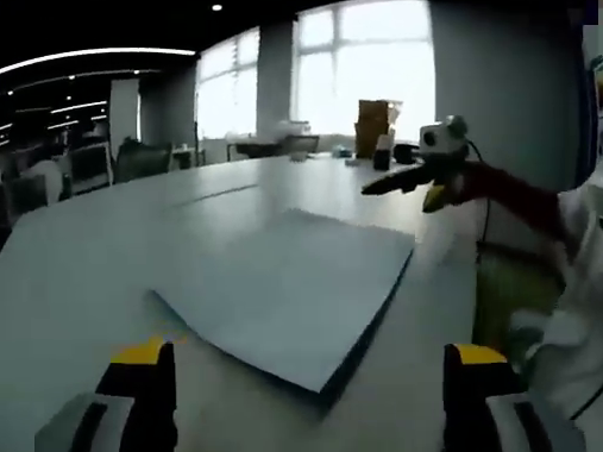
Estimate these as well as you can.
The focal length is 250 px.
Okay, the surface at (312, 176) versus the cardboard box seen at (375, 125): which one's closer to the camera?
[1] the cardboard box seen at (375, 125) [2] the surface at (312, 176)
2
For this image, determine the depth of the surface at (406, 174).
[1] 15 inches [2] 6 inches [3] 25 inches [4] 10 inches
1
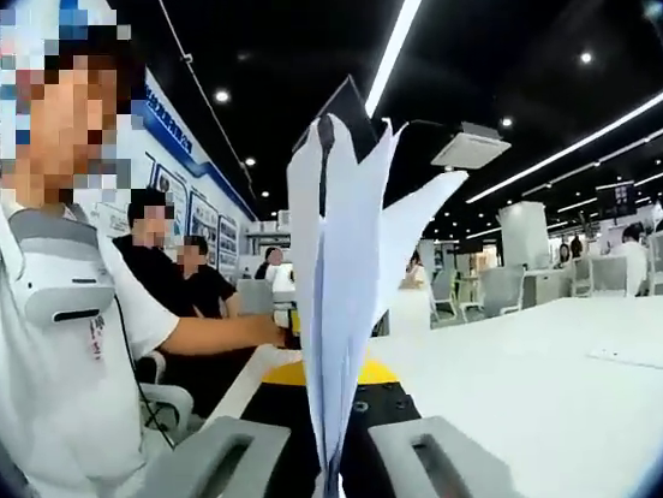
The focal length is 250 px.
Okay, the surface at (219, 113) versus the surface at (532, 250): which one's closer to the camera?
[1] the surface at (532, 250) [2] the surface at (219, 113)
2
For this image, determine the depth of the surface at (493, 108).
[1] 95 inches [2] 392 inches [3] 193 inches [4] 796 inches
1
